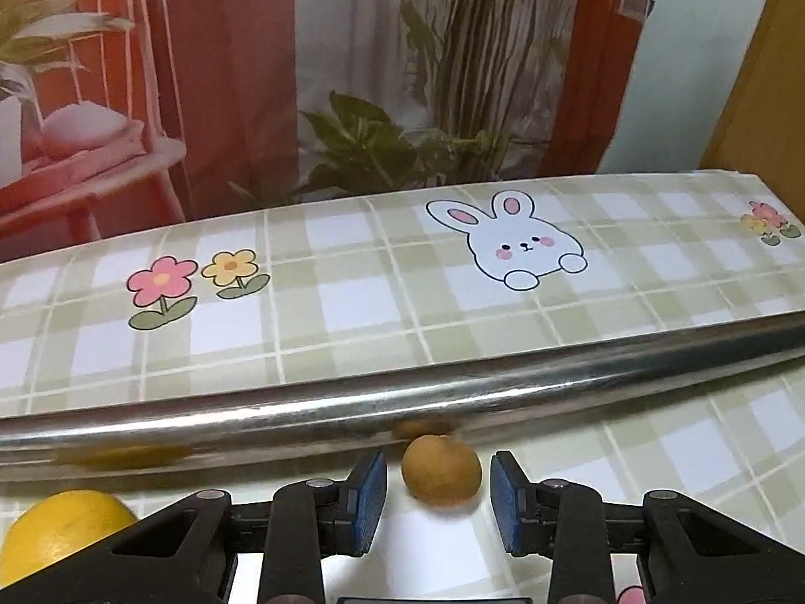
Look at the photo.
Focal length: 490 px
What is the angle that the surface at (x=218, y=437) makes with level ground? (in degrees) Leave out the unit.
37
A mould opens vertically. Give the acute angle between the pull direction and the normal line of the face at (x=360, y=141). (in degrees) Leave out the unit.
87
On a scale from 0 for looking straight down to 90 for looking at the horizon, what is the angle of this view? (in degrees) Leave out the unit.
46
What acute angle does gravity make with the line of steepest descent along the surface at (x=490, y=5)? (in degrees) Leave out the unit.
2
